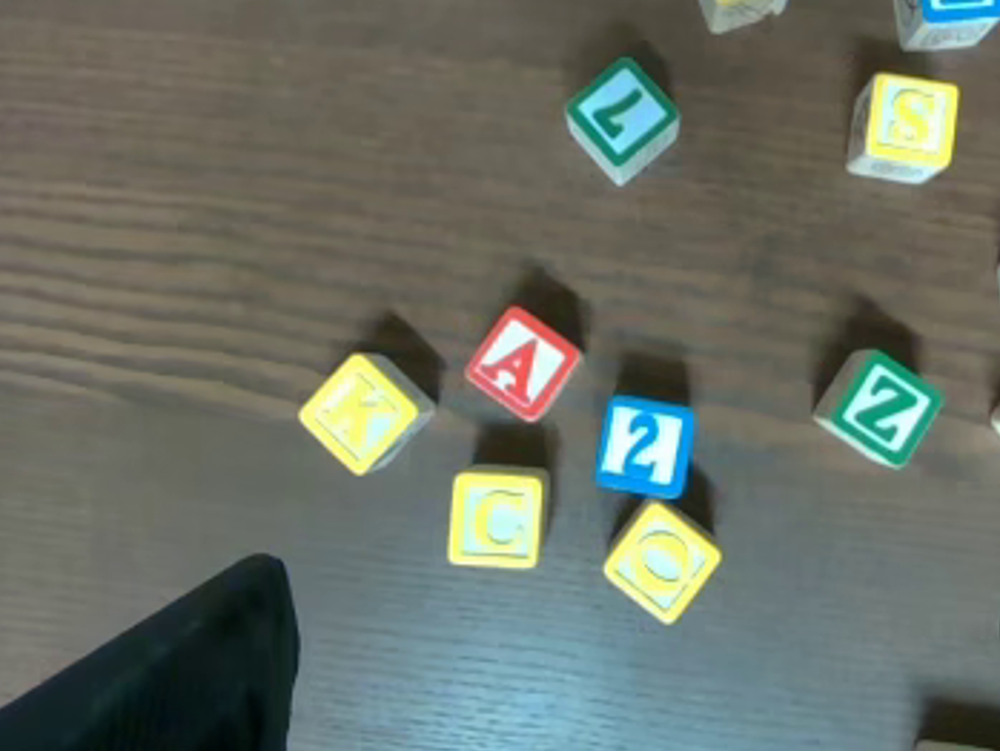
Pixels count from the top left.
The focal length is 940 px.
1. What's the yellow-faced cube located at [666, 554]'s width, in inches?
1.3in
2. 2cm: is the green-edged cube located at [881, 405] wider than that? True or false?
True
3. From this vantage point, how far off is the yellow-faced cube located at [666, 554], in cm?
30.9cm
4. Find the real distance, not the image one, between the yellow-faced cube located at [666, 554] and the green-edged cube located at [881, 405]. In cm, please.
8.8cm
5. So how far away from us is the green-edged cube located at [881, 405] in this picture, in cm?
31.4cm
